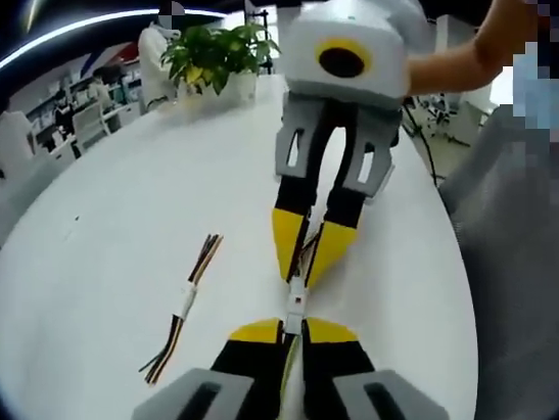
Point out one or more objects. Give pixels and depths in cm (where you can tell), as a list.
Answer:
- potted plant (216, 55): 50.3 cm
- spare multicoloured cable (185, 308)
- round white table (103, 232)
- grey chair (528, 221)

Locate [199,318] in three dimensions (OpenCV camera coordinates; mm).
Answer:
(-67, 87, 152)

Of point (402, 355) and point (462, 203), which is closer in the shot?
point (402, 355)

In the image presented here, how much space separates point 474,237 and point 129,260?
40.6 centimetres

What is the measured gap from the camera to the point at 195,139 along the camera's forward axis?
1.480 ft

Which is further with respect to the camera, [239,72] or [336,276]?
[239,72]

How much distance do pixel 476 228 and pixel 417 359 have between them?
176 millimetres

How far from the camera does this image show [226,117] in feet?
1.866

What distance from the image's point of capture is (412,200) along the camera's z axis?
24.3cm

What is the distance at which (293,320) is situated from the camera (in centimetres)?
11.8

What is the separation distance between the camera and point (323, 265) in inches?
5.25

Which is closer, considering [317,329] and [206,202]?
[317,329]

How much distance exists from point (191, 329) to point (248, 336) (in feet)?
0.309

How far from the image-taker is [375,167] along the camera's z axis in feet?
0.409

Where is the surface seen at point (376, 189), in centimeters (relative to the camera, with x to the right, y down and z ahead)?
(6.0, -1.3, 12.5)

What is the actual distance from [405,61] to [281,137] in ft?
0.306

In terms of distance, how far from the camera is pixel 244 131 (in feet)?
1.490

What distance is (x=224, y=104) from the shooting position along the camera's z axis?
629 millimetres
